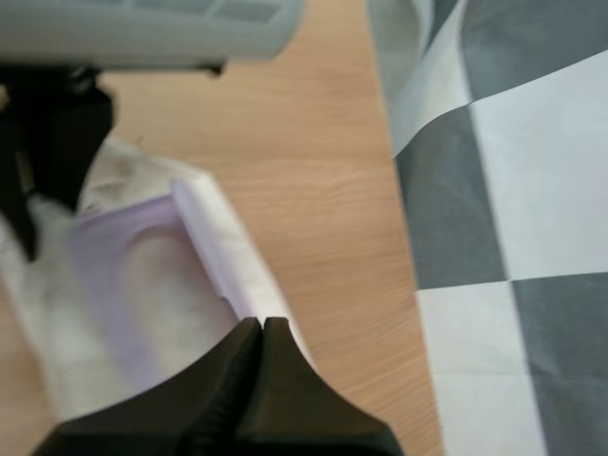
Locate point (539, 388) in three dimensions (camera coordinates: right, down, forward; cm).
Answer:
(18.4, 12.4, 28.8)

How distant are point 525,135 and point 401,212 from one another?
120 mm

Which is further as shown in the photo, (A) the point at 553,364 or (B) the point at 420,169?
(B) the point at 420,169

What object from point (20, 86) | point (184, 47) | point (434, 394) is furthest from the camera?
point (434, 394)

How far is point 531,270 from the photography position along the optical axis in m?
0.292

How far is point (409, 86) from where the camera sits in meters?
0.362

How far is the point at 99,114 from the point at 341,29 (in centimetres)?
29.4

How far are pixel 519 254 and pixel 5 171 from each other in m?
0.327

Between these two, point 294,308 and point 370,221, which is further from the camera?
point 370,221

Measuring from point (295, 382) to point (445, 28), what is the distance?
1.188 feet

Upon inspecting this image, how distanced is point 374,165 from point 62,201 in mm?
261

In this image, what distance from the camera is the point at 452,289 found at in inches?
13.00

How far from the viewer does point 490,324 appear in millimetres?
311

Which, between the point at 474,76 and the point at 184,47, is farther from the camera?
the point at 474,76

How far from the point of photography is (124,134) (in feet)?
0.759

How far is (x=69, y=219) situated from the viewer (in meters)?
0.153

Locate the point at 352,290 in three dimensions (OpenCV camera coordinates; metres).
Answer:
(0.039, 0.049, 0.308)

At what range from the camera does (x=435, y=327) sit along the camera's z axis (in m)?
0.339

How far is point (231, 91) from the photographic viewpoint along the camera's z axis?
277mm

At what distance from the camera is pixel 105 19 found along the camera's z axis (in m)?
0.070

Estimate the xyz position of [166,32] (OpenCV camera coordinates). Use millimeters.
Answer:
(-29, -42, 77)

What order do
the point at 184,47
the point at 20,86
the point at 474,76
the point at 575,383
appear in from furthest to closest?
the point at 474,76
the point at 575,383
the point at 20,86
the point at 184,47
